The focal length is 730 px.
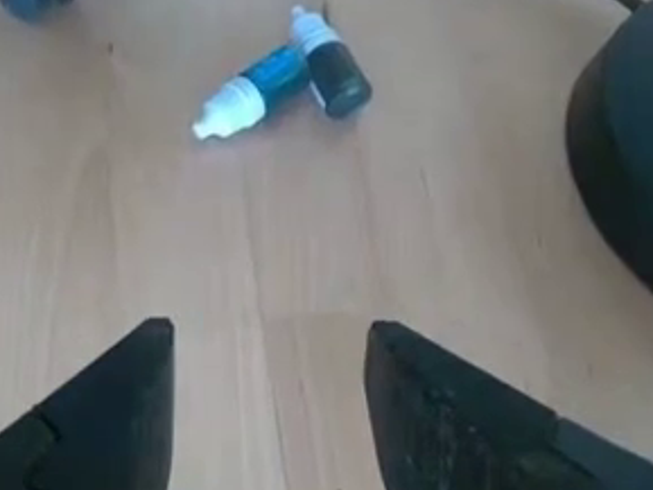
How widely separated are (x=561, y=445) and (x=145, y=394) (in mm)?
42

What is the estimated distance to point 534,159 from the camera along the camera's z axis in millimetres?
293

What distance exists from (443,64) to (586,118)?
0.188 ft

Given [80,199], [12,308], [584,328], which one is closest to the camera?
[12,308]

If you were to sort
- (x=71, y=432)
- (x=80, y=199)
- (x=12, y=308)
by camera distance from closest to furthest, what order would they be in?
(x=71, y=432)
(x=12, y=308)
(x=80, y=199)

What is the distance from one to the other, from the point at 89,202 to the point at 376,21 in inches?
5.60

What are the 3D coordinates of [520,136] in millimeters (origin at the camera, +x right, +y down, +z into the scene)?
(72, -41, 297)

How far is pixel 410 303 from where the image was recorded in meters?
0.25

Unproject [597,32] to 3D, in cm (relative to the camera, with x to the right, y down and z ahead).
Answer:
(11.1, -8.9, 33.2)

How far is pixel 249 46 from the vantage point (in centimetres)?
29.1

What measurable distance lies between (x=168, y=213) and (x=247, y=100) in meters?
0.05

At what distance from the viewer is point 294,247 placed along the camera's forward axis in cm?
25.5

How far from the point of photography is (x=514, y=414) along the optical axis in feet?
0.26

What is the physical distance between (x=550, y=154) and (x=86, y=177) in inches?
6.81

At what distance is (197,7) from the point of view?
0.966 ft

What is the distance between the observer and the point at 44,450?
0.07 m

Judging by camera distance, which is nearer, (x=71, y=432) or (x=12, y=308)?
(x=71, y=432)

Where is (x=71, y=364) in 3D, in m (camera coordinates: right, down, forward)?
(-0.079, 0.037, 0.219)

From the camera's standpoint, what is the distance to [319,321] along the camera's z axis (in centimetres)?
24.4

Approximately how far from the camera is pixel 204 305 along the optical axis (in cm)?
23.8

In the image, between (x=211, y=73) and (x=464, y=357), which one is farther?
(x=211, y=73)

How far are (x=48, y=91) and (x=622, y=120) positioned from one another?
20.4 cm

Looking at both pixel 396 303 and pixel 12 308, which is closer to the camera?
pixel 12 308
